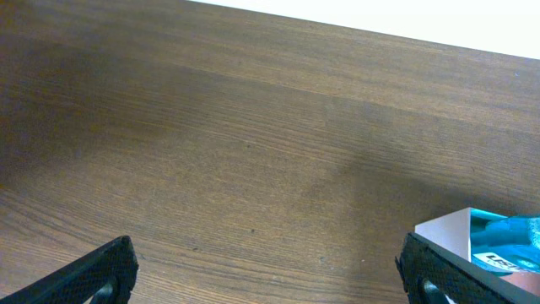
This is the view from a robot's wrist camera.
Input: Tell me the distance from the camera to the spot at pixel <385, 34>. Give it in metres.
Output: 0.459 metres
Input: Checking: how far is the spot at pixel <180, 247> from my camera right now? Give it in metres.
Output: 0.307 metres
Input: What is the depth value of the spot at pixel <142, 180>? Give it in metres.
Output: 0.340 metres
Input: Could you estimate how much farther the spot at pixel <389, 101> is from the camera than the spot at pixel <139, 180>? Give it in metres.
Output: 0.059 metres
